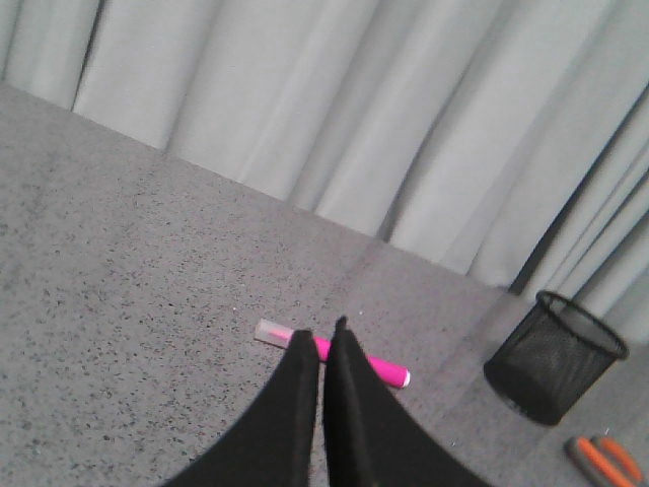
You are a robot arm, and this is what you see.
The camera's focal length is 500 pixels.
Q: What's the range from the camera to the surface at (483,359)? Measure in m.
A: 0.518 meters
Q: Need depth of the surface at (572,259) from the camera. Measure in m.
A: 0.746 meters
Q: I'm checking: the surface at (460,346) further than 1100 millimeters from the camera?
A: no
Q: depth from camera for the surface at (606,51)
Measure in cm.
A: 62.0 centimeters
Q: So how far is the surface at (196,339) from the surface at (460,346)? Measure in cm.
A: 29.3 centimeters
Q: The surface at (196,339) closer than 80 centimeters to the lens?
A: yes
